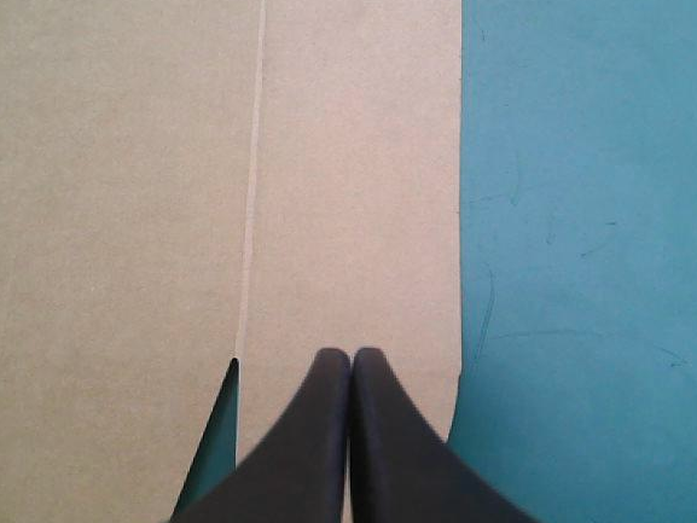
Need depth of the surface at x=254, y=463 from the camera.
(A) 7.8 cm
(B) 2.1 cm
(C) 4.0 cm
(A)
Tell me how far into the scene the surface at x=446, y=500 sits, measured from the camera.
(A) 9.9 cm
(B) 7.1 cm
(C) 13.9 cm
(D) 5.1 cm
(B)
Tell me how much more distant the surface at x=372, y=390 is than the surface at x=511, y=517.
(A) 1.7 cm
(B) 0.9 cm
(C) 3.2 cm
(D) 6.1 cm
(C)
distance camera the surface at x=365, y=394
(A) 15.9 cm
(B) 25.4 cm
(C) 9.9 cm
(C)
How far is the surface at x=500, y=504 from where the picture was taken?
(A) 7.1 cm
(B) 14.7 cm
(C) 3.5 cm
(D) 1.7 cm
(A)
